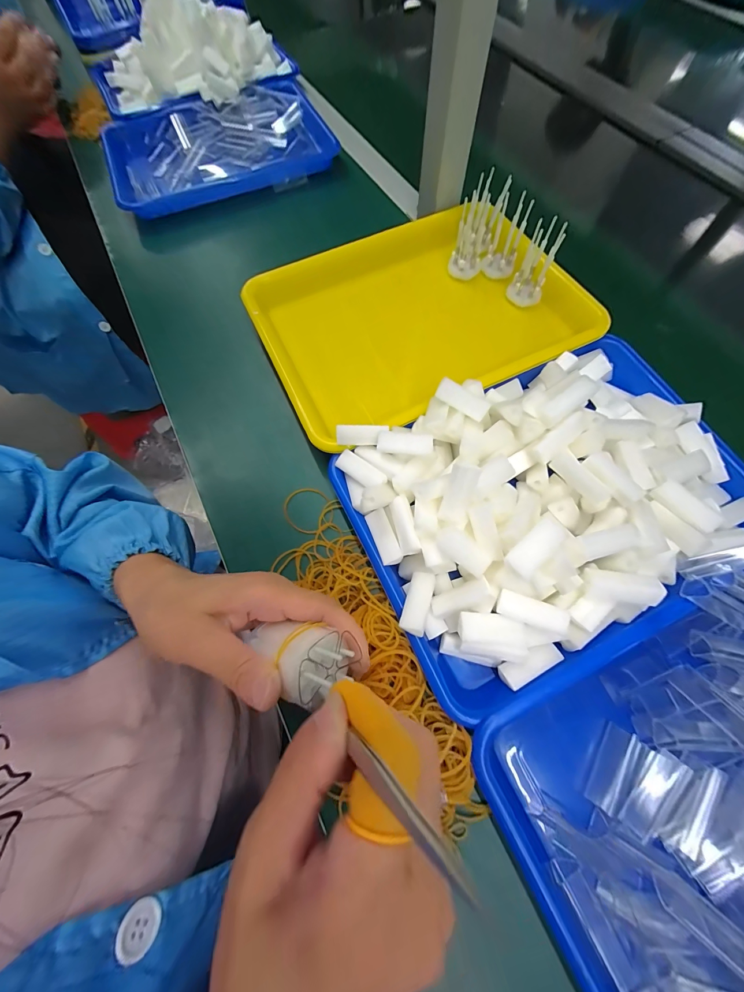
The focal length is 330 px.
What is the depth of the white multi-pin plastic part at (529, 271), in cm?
35.5
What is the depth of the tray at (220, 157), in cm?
52.1
